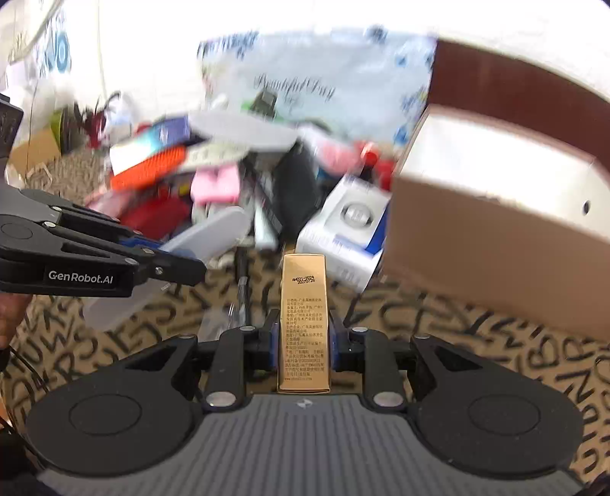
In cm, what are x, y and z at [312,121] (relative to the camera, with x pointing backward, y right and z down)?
(-44.8, 0.9, -22.0)

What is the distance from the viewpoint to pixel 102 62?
2.050 ft

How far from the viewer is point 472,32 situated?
0.281 meters

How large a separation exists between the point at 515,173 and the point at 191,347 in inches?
18.61

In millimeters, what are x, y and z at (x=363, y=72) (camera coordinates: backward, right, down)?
(-383, 90, -284)

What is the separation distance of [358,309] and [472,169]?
0.317 metres

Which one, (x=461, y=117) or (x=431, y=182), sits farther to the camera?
(x=461, y=117)

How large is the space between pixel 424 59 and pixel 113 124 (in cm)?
88.1

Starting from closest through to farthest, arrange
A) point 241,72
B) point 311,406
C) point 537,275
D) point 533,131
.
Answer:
point 311,406, point 537,275, point 533,131, point 241,72

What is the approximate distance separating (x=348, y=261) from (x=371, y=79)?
1.046 ft

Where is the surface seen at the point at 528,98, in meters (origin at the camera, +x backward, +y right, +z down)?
(-0.275, 0.324, -0.223)

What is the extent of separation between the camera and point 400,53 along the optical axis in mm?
337

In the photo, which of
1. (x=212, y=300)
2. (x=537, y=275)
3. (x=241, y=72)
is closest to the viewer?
(x=537, y=275)

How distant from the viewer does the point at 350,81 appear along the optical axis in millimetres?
403

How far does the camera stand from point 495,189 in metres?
0.379

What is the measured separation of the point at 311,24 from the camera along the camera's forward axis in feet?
1.228

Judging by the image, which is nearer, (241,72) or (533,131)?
(533,131)

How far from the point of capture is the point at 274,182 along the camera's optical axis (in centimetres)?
34.6

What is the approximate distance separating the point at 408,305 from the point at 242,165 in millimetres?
236

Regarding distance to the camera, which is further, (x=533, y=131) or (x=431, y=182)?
(x=533, y=131)

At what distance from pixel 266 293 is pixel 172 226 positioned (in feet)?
0.490

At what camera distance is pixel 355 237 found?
26.3 centimetres

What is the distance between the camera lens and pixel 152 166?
0.323 meters
